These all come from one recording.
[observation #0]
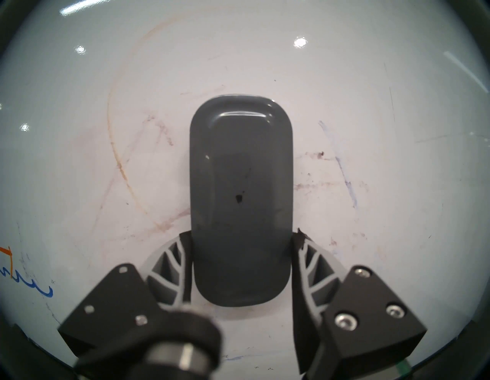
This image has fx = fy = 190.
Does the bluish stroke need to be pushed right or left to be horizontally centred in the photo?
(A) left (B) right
(A)
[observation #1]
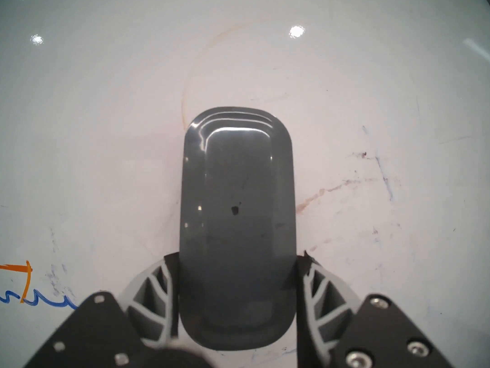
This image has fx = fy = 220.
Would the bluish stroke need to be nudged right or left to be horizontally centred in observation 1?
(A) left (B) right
(B)
